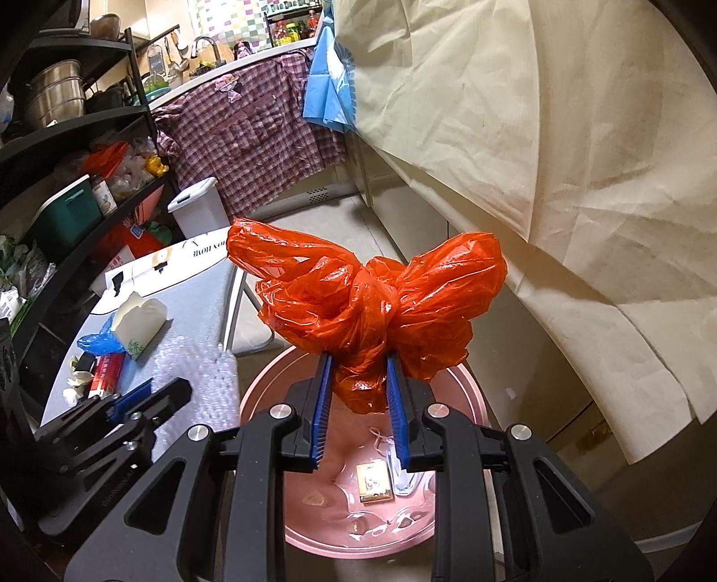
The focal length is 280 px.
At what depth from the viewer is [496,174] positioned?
137 millimetres

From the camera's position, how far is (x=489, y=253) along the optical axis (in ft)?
0.359

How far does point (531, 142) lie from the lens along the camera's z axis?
0.328 feet

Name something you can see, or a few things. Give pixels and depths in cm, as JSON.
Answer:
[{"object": "small gold packet", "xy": [374, 481], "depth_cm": 38.0}, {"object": "knotted orange plastic bag", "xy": [372, 305], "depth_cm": 11.0}]

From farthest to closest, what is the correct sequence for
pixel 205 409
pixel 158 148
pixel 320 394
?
pixel 158 148 > pixel 205 409 > pixel 320 394

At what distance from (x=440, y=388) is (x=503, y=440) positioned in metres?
0.232

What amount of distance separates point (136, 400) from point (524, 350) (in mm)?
344

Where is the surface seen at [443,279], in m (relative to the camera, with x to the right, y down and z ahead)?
(0.037, -0.006, 0.115)

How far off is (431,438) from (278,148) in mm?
1258

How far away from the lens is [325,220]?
1.186 meters

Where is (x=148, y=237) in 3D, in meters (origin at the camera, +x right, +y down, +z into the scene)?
(-0.841, -0.225, 0.852)

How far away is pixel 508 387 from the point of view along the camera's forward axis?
300mm

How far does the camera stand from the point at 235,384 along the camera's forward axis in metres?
0.257

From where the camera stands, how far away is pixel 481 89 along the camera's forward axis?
0.123 m

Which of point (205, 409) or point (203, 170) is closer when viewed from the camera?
point (205, 409)

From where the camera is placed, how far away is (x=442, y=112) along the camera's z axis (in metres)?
0.179

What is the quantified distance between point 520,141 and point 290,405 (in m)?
0.157

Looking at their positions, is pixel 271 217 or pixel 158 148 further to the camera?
pixel 271 217
